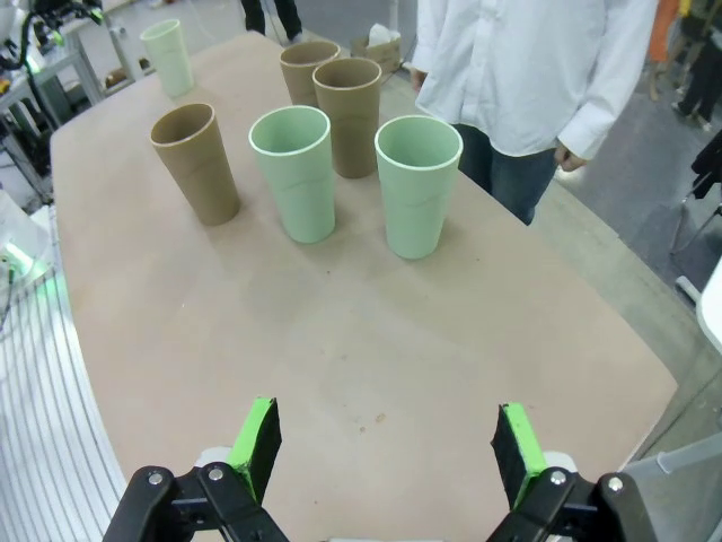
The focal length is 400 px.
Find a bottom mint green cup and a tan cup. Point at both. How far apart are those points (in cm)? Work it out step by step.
Bottom mint green cup: at (420, 149), depth ~ 43.6 cm
Tan cup: at (186, 140), depth ~ 41.2 cm
Difference across the image ~ 26.6 cm
Depth difference = 43.6 - 41.2 = 2.4 cm
Distance = sqrt(difference across the image**2 + depth difference**2) = sqrt(26.6**2 + 2.4**2) = 26.7 cm
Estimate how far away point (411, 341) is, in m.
0.449
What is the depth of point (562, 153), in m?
0.679
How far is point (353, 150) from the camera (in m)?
0.536
